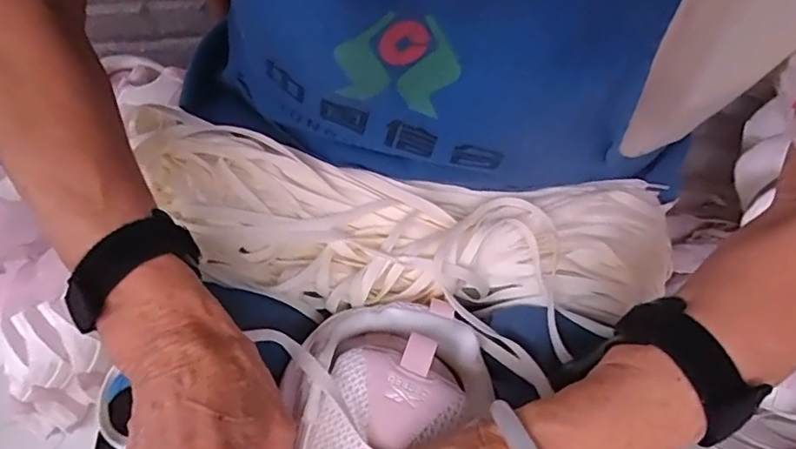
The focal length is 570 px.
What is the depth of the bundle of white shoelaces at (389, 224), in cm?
38.2
